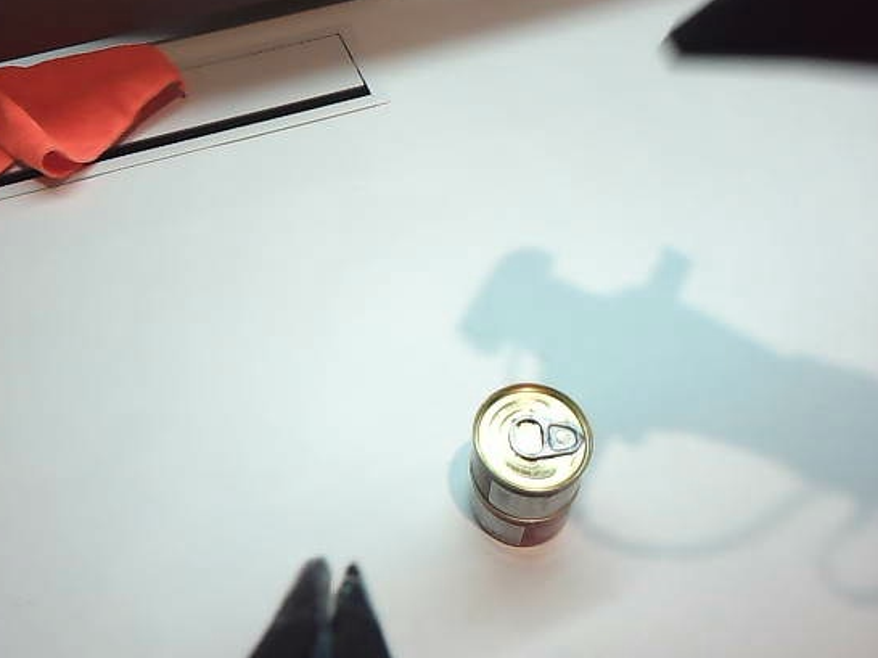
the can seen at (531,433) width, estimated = 4.9cm
